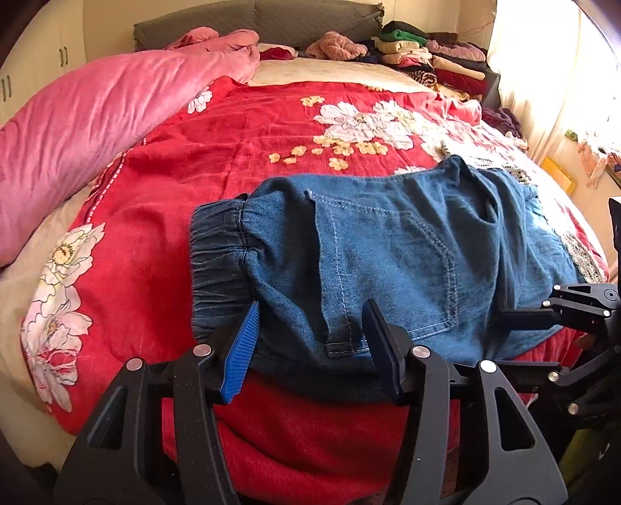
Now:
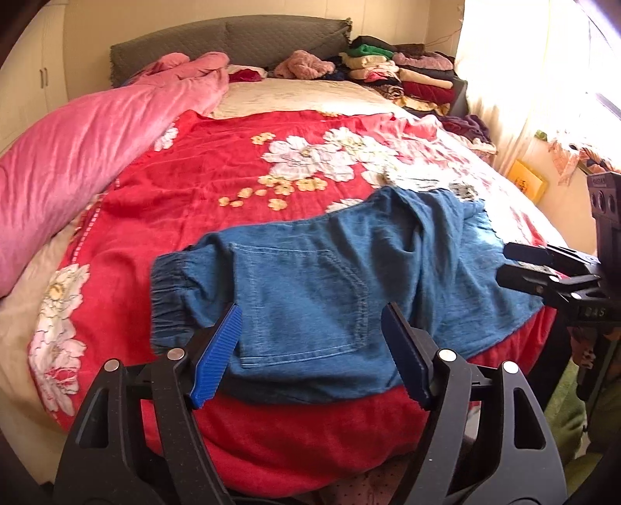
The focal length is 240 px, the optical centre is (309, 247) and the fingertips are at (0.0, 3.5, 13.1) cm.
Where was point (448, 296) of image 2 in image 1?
[522, 276]
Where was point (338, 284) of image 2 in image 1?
[425, 251]
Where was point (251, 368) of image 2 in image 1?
[340, 357]
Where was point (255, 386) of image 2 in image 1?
[337, 380]
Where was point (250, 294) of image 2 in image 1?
[334, 257]
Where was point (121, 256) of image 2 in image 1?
[146, 212]
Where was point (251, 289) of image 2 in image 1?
[335, 250]
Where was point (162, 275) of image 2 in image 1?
[209, 230]
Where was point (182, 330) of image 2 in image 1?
[243, 308]
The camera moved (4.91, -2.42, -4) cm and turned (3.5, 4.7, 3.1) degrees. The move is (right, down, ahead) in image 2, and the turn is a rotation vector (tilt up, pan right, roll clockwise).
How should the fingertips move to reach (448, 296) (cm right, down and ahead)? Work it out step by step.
Match in image 1: (522, 276)
Lens distortion: too large to triangulate
Depth ≈ 22.0 cm
Right of the camera ≈ 14.7 cm
Down from the camera ≈ 5.1 cm
From the fingertips = (right, down, depth) − fingertips = (14.7, 5.1, 22.0) − (0.0, 3.5, 13.1) = (14.7, 1.6, 8.9) cm
Would the fingertips close on that exact spot? no
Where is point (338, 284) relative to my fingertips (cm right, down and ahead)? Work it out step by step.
Match in image 1: (425, 251)
Lens distortion: too large to triangulate
Depth ≈ 21.9 cm
Right of the camera = (x − centre x) × depth ÷ focal length = (338 − 309) × 21.9 ÷ 240 = 2.6 cm
Down from the camera = (y − centre y) × depth ÷ focal length = (284 − 247) × 21.9 ÷ 240 = 3.4 cm
From the fingertips = (right, down, depth) − fingertips = (2.6, 3.4, 21.9) − (0.0, 3.5, 13.1) = (2.6, -0.1, 8.8) cm
Would the fingertips close on that exact spot? no
